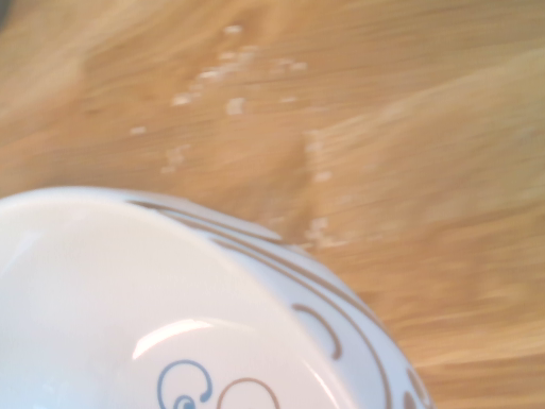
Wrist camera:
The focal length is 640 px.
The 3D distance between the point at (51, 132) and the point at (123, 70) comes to 2.6 inches.
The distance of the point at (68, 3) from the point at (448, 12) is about 9.6 inches.
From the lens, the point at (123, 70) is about 13.9 inches away.
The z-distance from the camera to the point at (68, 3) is 15.4 inches.
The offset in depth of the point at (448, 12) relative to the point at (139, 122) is -3.7 inches.
